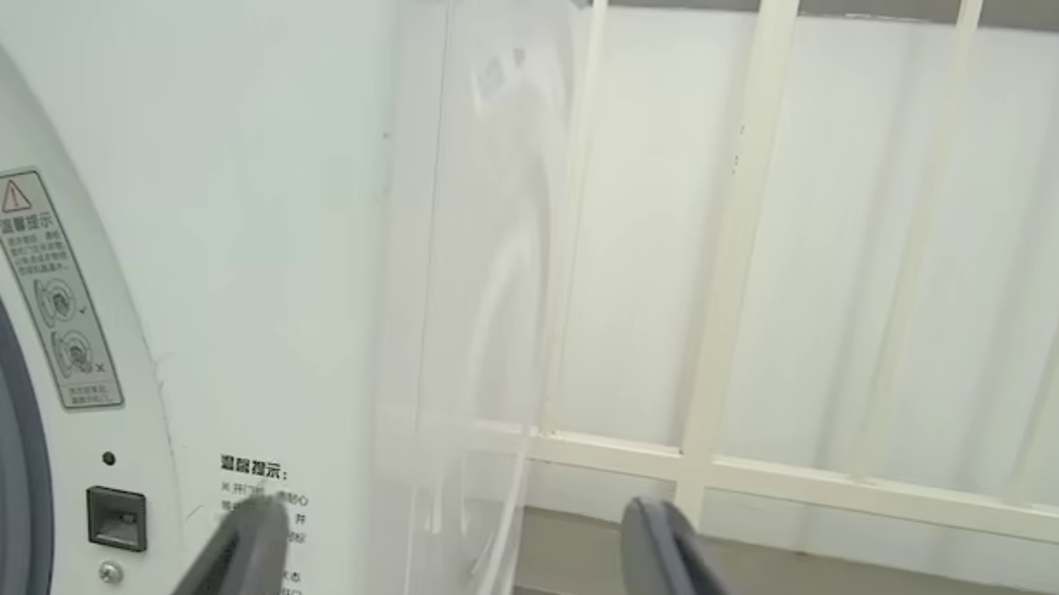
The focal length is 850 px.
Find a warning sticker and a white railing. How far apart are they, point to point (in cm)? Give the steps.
Warning sticker: pixel (16, 201), depth ≈ 27.9 cm
White railing: pixel (1001, 512), depth ≈ 104.9 cm
Gap in the image plane ≈ 89.4 cm
Depth gap = 104.9 - 27.9 = 77.0 cm
Distance = sqrt(gap in the image plane^2 + depth gap^2) = sqrt(89.4^2 + 77.0^2) = 118.0 cm
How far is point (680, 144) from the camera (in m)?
1.054
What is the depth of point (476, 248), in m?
0.339
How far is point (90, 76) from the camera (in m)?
0.242
